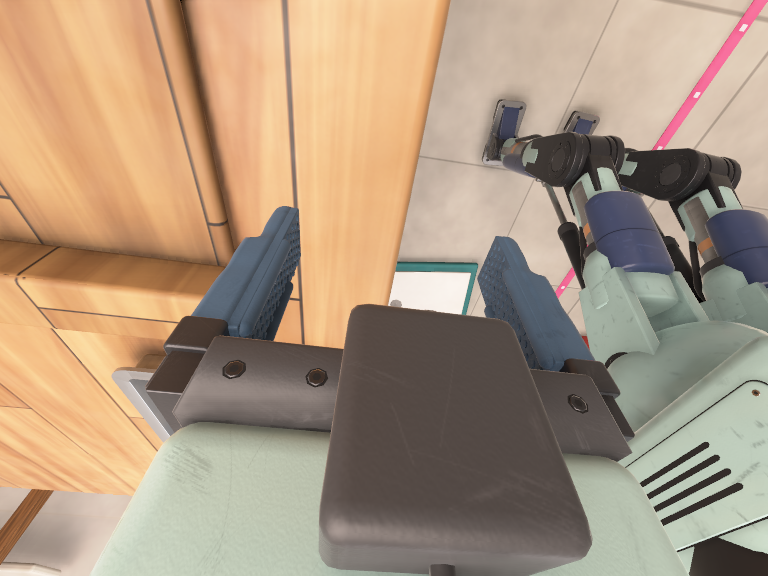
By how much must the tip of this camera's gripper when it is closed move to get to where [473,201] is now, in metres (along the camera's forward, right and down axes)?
(0.826, 0.280, -0.254)

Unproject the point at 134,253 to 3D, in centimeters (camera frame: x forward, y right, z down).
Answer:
(21.9, -17.7, -2.5)

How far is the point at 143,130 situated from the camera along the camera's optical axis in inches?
6.50

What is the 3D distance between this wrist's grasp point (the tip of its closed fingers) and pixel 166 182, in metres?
0.144

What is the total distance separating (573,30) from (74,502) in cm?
251.7

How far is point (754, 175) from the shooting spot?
0.907 meters

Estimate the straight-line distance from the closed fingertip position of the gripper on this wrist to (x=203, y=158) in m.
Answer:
0.121

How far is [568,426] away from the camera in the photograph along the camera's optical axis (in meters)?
0.068

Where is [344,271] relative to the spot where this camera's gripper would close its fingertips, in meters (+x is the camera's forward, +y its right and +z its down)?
(0.083, -0.036, 0.009)

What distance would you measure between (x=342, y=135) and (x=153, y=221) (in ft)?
0.449

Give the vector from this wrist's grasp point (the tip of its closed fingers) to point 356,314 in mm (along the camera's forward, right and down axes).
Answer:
(-102, -10, 26)

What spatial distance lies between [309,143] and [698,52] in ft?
3.488

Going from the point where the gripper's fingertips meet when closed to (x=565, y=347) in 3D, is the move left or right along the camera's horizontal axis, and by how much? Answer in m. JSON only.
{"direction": "right", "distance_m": 0.052}

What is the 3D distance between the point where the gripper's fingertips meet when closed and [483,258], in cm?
103.8

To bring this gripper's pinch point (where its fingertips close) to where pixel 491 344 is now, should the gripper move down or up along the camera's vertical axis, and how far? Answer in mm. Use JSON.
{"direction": "down", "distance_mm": 31}

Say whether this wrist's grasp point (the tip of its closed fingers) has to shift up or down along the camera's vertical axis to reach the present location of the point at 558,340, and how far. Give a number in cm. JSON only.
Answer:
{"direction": "down", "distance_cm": 3.9}

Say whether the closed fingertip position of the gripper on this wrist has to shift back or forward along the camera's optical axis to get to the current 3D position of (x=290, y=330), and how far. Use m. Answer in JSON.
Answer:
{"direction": "forward", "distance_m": 0.131}

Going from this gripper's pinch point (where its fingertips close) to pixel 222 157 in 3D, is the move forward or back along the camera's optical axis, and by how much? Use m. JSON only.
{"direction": "forward", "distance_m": 0.028}

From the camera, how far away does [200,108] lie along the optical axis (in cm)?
16.2

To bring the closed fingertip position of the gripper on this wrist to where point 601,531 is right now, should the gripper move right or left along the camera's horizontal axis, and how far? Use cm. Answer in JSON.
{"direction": "right", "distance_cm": 3.2}
